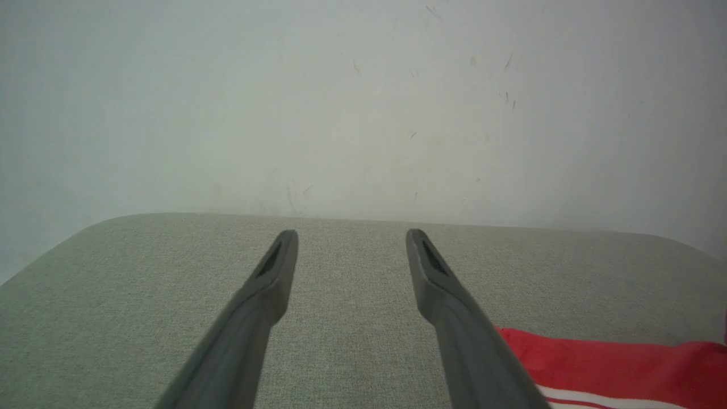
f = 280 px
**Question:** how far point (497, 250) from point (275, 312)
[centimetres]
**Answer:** about 35.8 cm

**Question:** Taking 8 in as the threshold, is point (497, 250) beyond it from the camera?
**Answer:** yes

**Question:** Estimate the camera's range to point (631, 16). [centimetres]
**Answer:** about 44.7 cm

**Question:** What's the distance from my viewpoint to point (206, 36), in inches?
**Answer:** about 17.3 in

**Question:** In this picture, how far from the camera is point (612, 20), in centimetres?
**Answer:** about 44.9 cm

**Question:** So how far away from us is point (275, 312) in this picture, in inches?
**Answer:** about 3.1 in

